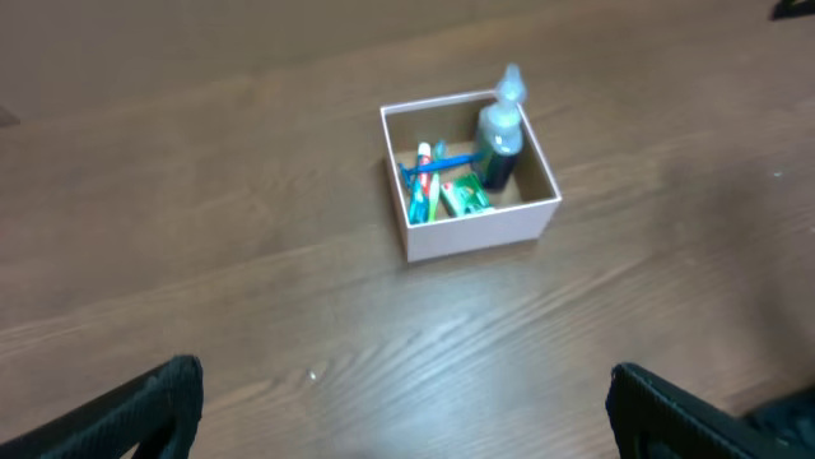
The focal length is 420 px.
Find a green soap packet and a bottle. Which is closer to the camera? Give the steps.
Green soap packet: pixel (462, 191), depth: about 57.0 cm
Bottle: pixel (499, 134), depth: about 51.1 cm
Compare the depths: 51.1 < 57.0
Answer: bottle
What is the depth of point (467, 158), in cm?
61.4
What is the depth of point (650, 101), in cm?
69.1
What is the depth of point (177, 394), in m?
0.085
